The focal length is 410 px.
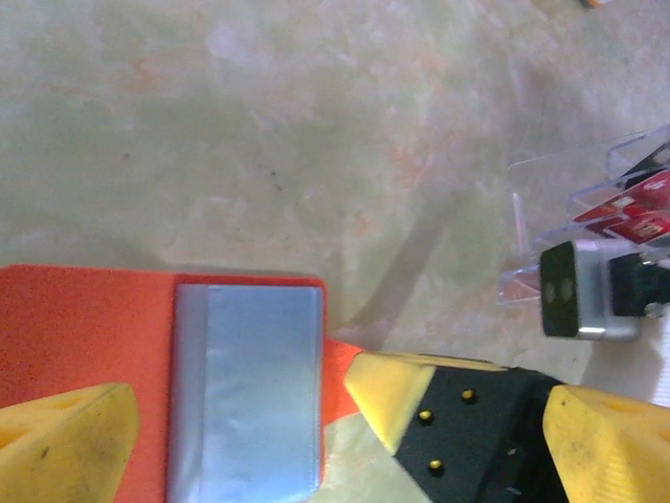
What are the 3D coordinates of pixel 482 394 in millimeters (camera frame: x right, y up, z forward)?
(52, -51, 145)

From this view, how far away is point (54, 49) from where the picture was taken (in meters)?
0.150

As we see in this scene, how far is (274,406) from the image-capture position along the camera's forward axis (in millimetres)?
176

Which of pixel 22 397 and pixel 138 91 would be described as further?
pixel 138 91

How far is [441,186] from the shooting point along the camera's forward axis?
0.857ft

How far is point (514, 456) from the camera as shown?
5.61 inches

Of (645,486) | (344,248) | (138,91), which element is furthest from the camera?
(344,248)

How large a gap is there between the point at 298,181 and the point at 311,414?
4.32 inches

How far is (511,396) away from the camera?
5.59 inches

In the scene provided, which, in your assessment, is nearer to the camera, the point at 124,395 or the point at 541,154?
the point at 124,395

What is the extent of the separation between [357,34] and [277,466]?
8.81 inches

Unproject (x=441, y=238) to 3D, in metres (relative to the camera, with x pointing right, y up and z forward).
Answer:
(0.067, 0.008, 0.258)

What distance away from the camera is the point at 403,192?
0.242m

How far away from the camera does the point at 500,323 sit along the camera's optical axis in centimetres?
28.7

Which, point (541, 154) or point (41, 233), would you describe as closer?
point (41, 233)

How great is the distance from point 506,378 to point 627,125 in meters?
0.414

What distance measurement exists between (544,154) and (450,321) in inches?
6.84

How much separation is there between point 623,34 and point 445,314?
0.402m

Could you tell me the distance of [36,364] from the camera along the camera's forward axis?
0.141 m

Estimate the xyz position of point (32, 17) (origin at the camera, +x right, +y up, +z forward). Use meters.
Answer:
(-0.108, 0.084, 0.147)

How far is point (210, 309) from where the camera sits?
165 millimetres

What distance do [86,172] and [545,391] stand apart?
18.6 centimetres

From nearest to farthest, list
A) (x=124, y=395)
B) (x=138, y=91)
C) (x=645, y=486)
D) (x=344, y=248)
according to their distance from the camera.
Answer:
(x=645, y=486) < (x=124, y=395) < (x=138, y=91) < (x=344, y=248)
